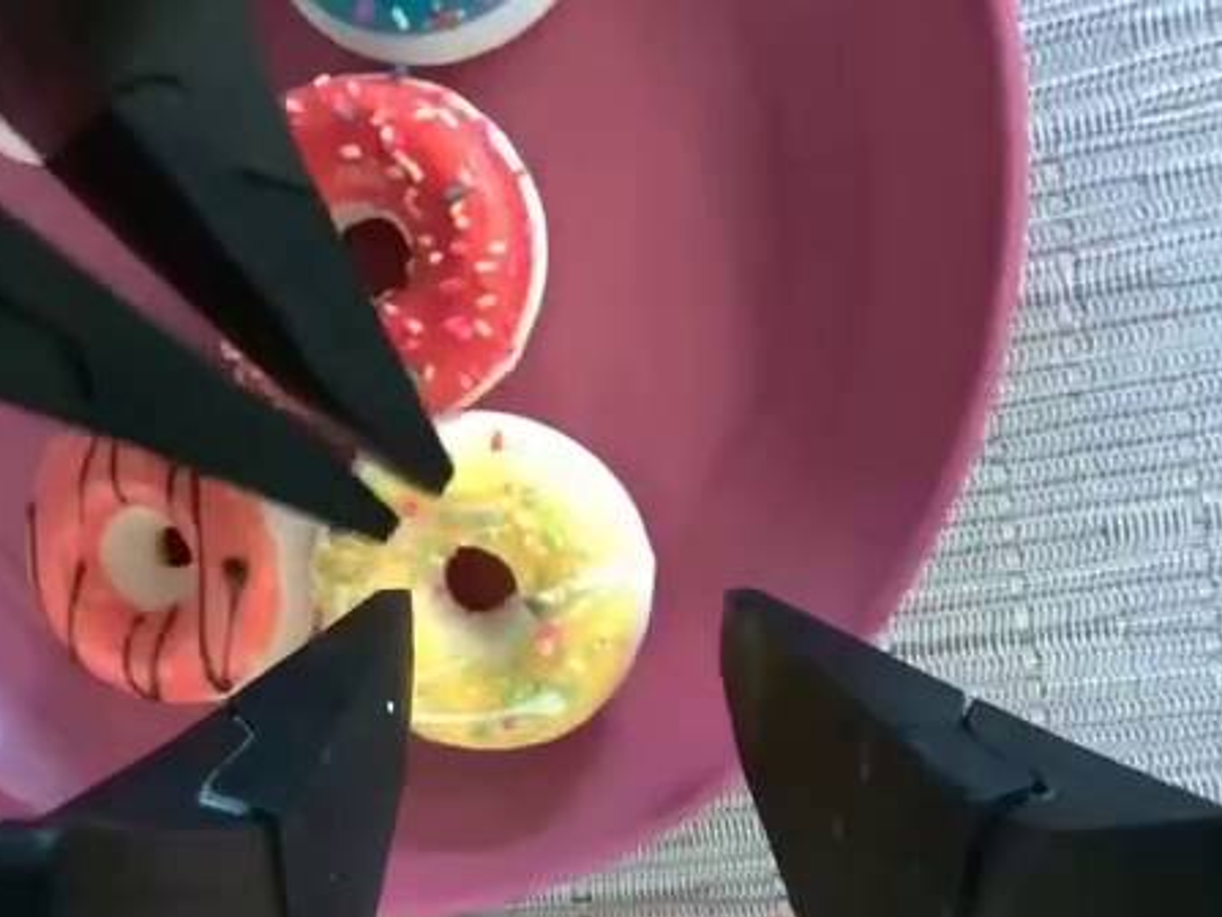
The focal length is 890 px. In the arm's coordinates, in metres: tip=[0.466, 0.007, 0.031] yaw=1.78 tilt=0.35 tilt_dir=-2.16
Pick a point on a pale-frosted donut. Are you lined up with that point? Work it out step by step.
Pale-frosted donut: at (519, 558)
Going straight down, the gripper lands at: (602, 622)
Gap right in the image ≈ -0.011 m
Gap up in the image ≈ 0.009 m
Image right, in the arm's axes = (cos(yaw), sin(yaw)) = (cos(1.78), sin(1.78)) = (-0.208, 0.978)
Image up, in the arm's axes = (-sin(yaw), cos(yaw)) = (-0.978, -0.208)
Move = gap right · image right + gap up · image up = -0.011 · (-0.208, 0.978) + 0.009 · (-0.978, -0.208) = (-0.007, -0.013) m
New position = tip + move = (0.466, 0.007) + (-0.007, -0.013) = (0.459, -0.006) m
Distance to move = √((-0.007)² + (-0.013)²) = 0.015 m
Lined up (within 0.02 m)? 0.015 < 0.02, so yes
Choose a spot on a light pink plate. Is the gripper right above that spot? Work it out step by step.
Light pink plate: at (773, 140)
Going straight down, the gripper lands at: (602, 622)
Gap right in the image ≈ 0.020 m
Gap up in the image ≈ 0.065 m
Image right, in the arm's axes = (cos(yaw), sin(yaw)) = (cos(1.78), sin(1.78)) = (-0.208, 0.978)
Image up, in the arm's axes = (-sin(yaw), cos(yaw)) = (-0.978, -0.208)
Move = gap right · image right + gap up · image up = 0.020 · (-0.208, 0.978) + 0.065 · (-0.978, -0.208) = (-0.068, 0.006) m
New position = tip + move = (0.466, 0.007) + (-0.068, 0.006) = (0.398, 0.013) m
Distance to move = √((-0.068)² + 0.006²) = 0.068 m
Lined up (within 0.02 m)? 0.068 ≥ 0.02, so no
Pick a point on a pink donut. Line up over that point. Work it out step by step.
Pink donut: at (410, 159)
Going straight down, the gripper lands at: (602, 622)
Gap right in the image ≈ -0.027 m
Gap up in the image ≈ 0.062 m
Image right, in the arm's axes = (cos(yaw), sin(yaw)) = (cos(1.78), sin(1.78)) = (-0.208, 0.978)
Image up, in the arm's axes = (-sin(yaw), cos(yaw)) = (-0.978, -0.208)
Move = gap right · image right + gap up · image up = -0.027 · (-0.208, 0.978) + 0.062 · (-0.978, -0.208) = (-0.055, -0.039) m
New position = tip + move = (0.466, 0.007) + (-0.055, -0.039) = (0.411, -0.032) m
Distance to move = √((-0.055)² + (-0.039)²) = 0.067 m
Already lined up (within 0.02 m)? 0.067 ≥ 0.02, so no
